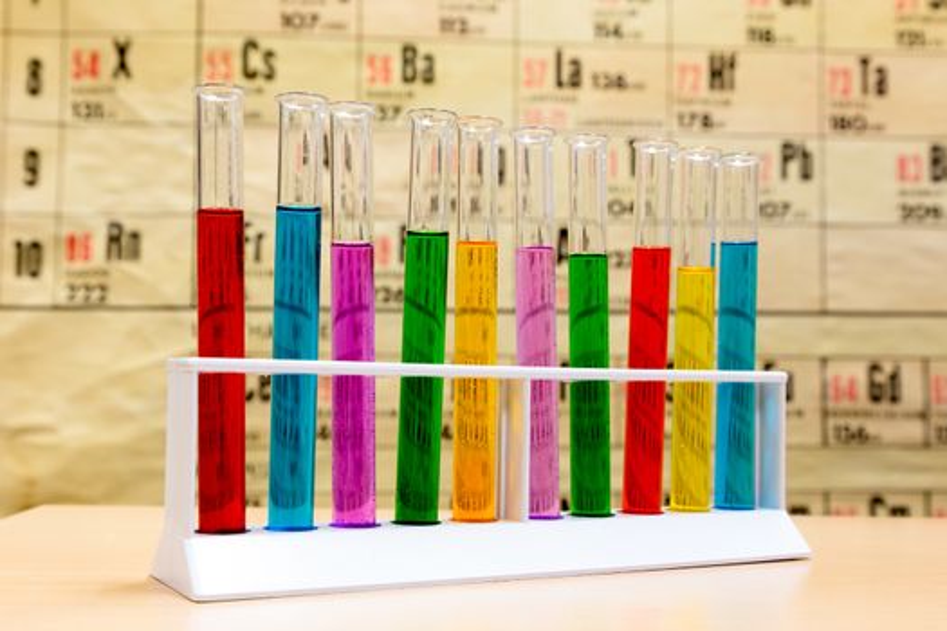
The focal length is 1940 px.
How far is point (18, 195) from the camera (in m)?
1.013
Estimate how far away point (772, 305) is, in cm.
103.1
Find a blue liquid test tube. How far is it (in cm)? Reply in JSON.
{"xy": [296, 309], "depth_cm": 65.3}
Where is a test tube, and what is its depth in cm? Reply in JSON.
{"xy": [220, 305], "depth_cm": 64.4}
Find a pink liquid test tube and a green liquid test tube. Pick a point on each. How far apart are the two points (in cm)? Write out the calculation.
Pink liquid test tube: at (352, 316), depth ≈ 66.7 cm
Green liquid test tube: at (424, 320), depth ≈ 67.5 cm
Difference across the image ≈ 2.5 cm
Depth difference = 67.5 - 66.7 = 0.8 cm
Total distance = sqrt(difference across the image^2 + depth difference^2) = sqrt(2.5^2 + 0.8^2) = 2.6 cm
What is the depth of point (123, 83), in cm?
101.6
